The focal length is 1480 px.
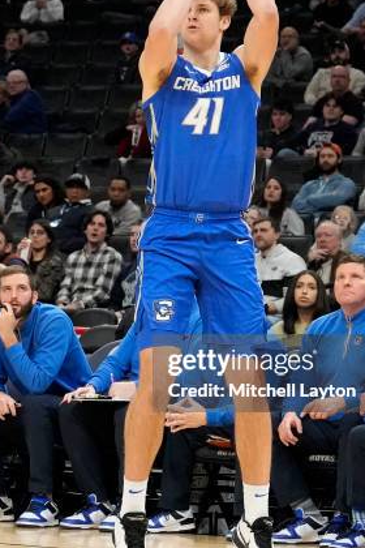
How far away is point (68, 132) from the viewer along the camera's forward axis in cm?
1554

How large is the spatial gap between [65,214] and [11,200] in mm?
1361

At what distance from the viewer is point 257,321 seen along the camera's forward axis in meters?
5.52

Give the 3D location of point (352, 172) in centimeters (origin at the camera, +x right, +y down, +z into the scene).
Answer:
(146, -87, 1267)

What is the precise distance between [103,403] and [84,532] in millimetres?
791

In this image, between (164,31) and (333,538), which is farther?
(333,538)

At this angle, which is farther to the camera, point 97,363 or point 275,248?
point 275,248

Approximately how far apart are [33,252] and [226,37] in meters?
4.99

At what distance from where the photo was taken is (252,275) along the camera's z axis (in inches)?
218

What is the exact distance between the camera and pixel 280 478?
735 centimetres

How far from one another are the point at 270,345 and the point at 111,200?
6.92 meters

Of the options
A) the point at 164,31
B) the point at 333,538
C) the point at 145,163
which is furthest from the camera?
the point at 145,163

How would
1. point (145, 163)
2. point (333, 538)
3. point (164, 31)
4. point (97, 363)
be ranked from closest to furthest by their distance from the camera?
point (164, 31), point (333, 538), point (97, 363), point (145, 163)

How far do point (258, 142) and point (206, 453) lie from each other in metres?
6.69

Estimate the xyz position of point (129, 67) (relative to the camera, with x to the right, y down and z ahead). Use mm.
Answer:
(-579, -2265, 16156)

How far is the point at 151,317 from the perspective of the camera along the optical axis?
5.43m

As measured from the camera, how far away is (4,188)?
14.0m

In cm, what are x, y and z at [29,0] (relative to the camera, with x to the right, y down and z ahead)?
(-193, -345, 1861)

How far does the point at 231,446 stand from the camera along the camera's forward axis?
7550mm

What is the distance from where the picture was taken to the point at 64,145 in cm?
1528

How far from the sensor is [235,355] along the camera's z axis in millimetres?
5513

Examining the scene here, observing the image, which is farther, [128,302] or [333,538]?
[128,302]

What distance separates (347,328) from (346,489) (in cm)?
78
